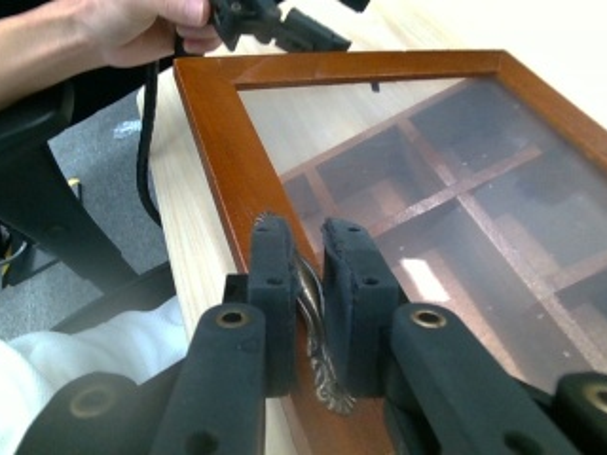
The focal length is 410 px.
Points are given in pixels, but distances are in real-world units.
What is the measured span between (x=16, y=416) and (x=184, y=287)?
149 mm

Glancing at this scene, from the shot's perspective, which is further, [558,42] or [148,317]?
[148,317]

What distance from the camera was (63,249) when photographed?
46.7 centimetres

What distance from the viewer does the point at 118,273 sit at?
21.20 inches

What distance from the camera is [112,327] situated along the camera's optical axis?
1.289 ft

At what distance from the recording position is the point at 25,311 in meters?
1.310

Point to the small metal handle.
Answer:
[313, 321]

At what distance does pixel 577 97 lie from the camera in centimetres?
29.4

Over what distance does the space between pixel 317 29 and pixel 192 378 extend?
21.9cm

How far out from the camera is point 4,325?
1311 millimetres

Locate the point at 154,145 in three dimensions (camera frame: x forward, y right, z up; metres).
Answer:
(0.402, -0.149, 0.083)

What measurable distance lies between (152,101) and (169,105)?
4.8 cm

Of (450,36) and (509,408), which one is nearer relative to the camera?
(509,408)

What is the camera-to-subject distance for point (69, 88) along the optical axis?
33.2 centimetres

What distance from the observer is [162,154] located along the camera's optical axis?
0.392 meters

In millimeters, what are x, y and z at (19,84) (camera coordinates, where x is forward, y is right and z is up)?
(305, -223, 113)

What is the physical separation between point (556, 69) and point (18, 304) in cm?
160.0

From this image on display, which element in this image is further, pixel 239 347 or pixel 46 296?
pixel 46 296
